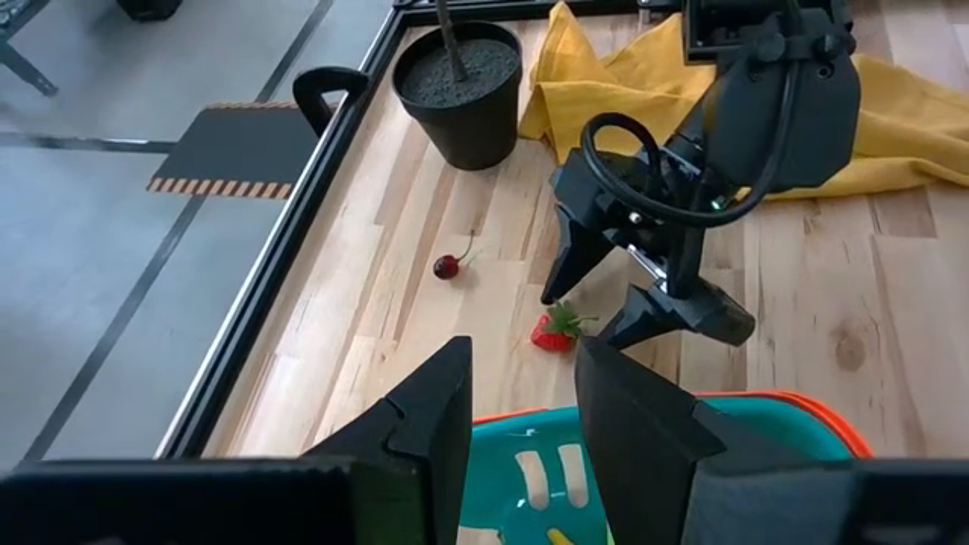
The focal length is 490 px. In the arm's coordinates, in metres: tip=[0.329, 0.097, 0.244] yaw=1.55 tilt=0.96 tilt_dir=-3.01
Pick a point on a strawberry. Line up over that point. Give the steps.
Strawberry: at (559, 327)
Going straight down, the gripper lands at: (591, 521)
Error right in the picture ~ -0.007 m
Error up in the picture ~ 0.126 m
Picture right, in the arm's axes = (cos(yaw), sin(yaw)) = (cos(1.55), sin(1.55)) = (0.021, 1.000)
Picture up, in the arm's axes = (-sin(yaw), cos(yaw)) = (-1.000, 0.021)
Move = error right * picture right + error up * picture up = -0.007 * (0.021, 1.000) + 0.126 * (-1.000, 0.021) = (-0.126, -0.004) m
New position = tip + move = (0.329, 0.097) + (-0.126, -0.004) = (0.203, 0.093) m
Length of the move = sqrt((-0.126)**2 + (-0.004)**2) = 0.126 m
Already lined up (within 0.02 m)? 0.126 >= 0.02, so no
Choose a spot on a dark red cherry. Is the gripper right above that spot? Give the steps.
Dark red cherry: at (447, 265)
Going straight down, the gripper lands at: (591, 521)
Error right in the picture ~ -0.098 m
Error up in the picture ~ 0.203 m
Picture right, in the arm's axes = (cos(yaw), sin(yaw)) = (cos(1.55), sin(1.55)) = (0.021, 1.000)
Picture up, in the arm's axes = (-sin(yaw), cos(yaw)) = (-1.000, 0.021)
Move = error right * picture right + error up * picture up = -0.098 * (0.021, 1.000) + 0.203 * (-1.000, 0.021) = (-0.205, -0.094) m
New position = tip + move = (0.329, 0.097) + (-0.205, -0.094) = (0.124, 0.003) m
Length of the move = sqrt((-0.205)**2 + (-0.094)**2) = 0.226 m
Lined up (within 0.02 m)? 0.226 >= 0.02, so no
